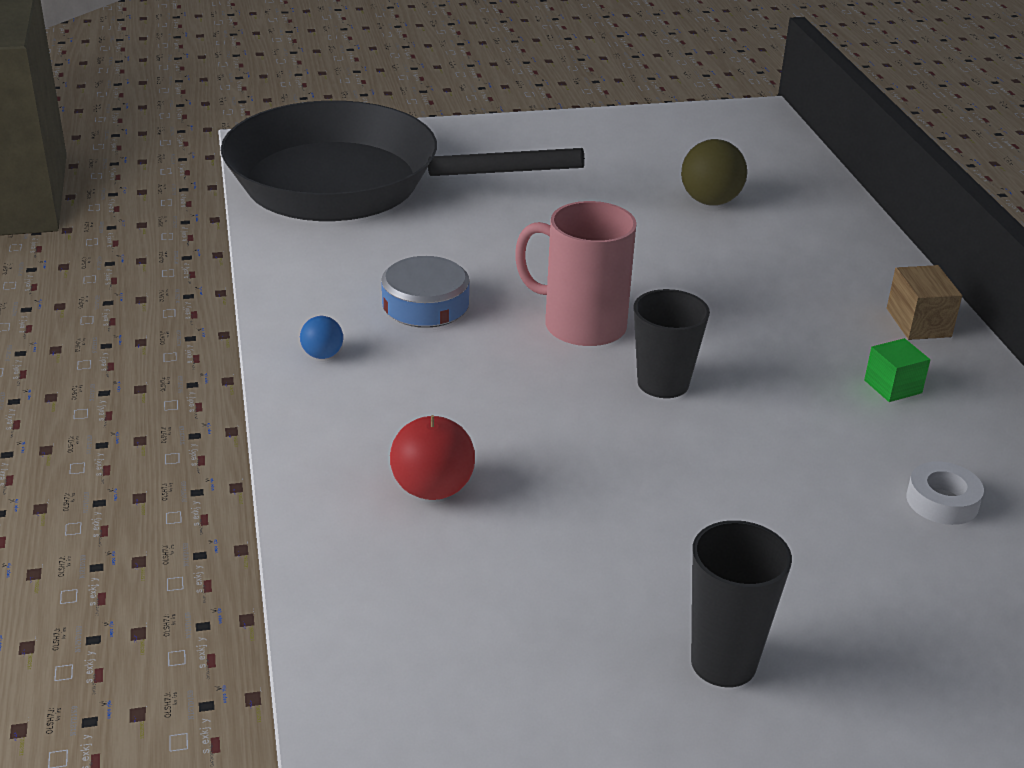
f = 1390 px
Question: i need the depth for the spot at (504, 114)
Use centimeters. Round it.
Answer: about 174 cm

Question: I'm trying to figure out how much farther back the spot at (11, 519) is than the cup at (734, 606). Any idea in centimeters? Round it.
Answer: about 152 cm

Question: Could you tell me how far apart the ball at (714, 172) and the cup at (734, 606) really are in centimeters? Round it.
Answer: about 71 cm

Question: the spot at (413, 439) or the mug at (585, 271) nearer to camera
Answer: the spot at (413, 439)

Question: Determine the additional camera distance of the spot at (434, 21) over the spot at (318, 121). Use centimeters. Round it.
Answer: about 280 cm

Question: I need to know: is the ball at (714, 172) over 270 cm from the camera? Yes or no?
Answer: no

